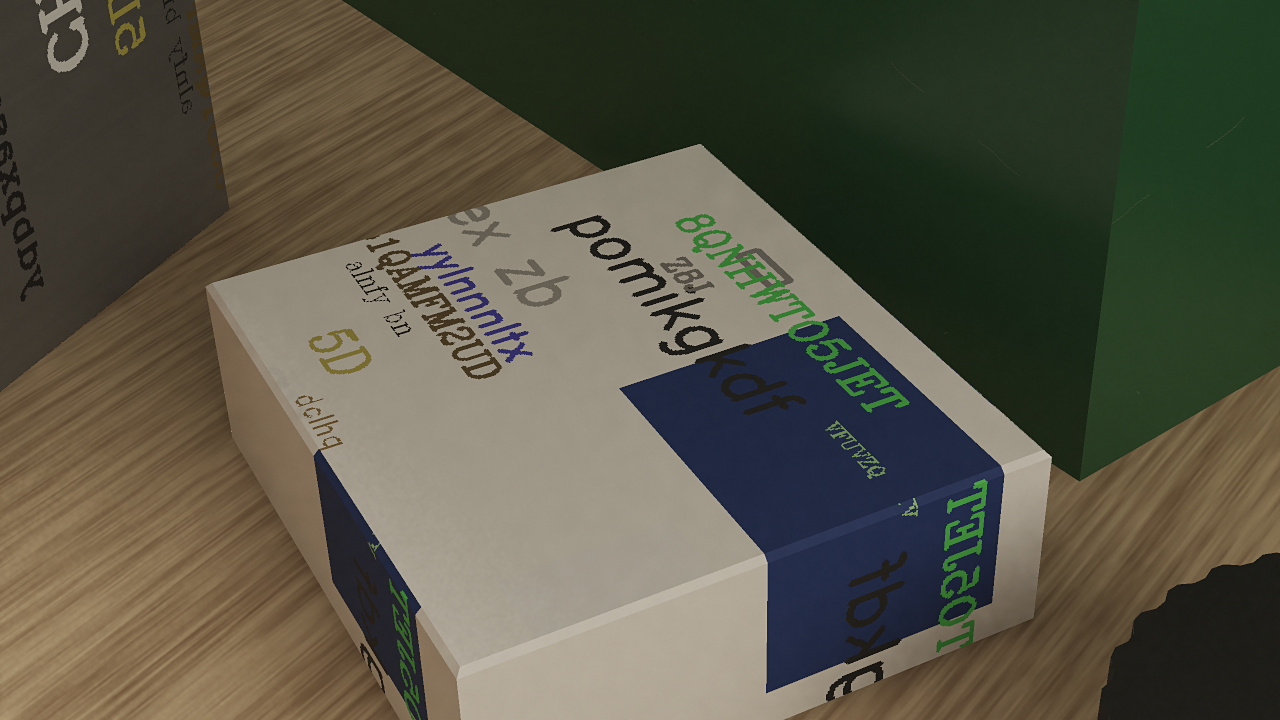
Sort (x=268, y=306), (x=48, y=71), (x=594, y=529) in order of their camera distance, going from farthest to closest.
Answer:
(x=48, y=71), (x=268, y=306), (x=594, y=529)

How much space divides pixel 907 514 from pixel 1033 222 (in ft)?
0.171

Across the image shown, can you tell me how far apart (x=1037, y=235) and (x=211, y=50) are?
0.186 meters

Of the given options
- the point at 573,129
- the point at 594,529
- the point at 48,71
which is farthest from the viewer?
the point at 573,129

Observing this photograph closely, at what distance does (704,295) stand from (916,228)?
1.42 inches

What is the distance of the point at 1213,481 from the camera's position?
279 mm

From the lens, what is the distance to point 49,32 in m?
0.292

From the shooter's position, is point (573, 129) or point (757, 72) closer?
point (757, 72)

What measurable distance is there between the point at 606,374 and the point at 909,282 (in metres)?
0.058

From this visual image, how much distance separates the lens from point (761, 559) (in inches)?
8.97

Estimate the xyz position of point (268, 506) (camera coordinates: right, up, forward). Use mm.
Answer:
(-50, -20, 280)

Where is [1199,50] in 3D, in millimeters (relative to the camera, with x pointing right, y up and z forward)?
(68, 38, 250)

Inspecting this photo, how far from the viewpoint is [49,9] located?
0.954ft

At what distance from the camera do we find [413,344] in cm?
26.3

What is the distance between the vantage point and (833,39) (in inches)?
11.27

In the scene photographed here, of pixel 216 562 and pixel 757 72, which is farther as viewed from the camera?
pixel 757 72

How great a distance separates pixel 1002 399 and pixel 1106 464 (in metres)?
0.017

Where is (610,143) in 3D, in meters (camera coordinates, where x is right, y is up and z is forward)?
(-0.005, 0.036, 0.345)

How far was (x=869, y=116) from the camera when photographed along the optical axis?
286 mm

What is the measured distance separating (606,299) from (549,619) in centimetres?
6.1

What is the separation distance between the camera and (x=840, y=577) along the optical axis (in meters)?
0.235

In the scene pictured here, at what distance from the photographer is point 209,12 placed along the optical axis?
404mm

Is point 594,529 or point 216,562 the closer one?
point 594,529
